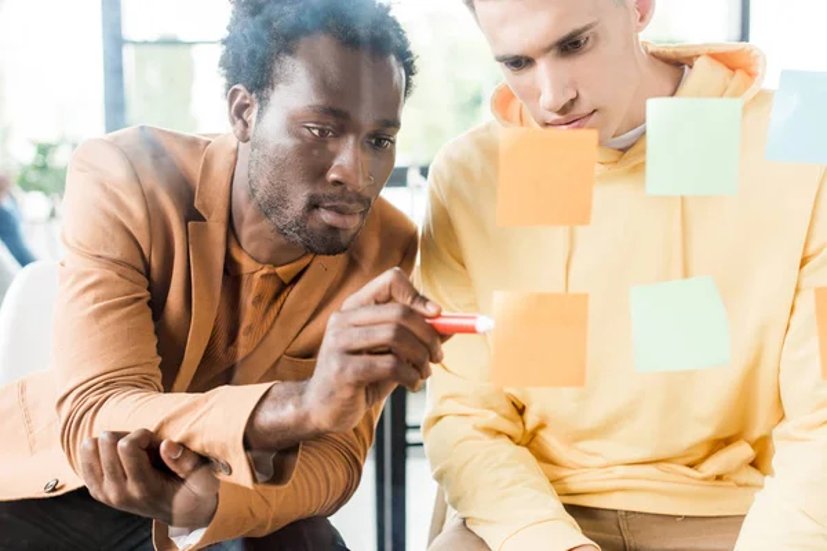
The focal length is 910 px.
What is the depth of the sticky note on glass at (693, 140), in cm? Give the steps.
Edges: (693, 97), (693, 196)
Actual size ≈ 8.6 cm
Size in the image = 196 - 97 = 99 px
Depth = focal length × actual size / size in the image = 910 × 8.6 / 99 = 79.1 cm
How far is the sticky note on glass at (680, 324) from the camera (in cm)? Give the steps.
Edges: (631, 325), (729, 326)
Actual size ≈ 8.9 cm
Size in the image = √((729 - 631)² + (326 - 325)²) = 98 px
Depth = focal length × actual size / size in the image = 910 × 8.9 / 98 = 82.6 cm
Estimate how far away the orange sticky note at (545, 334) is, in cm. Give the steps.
Edges: (490, 339), (587, 339)
Actual size ≈ 8.5 cm
Size in the image = 587 - 490 = 97 px
Depth = focal length × actual size / size in the image = 910 × 8.5 / 97 = 79.7 cm
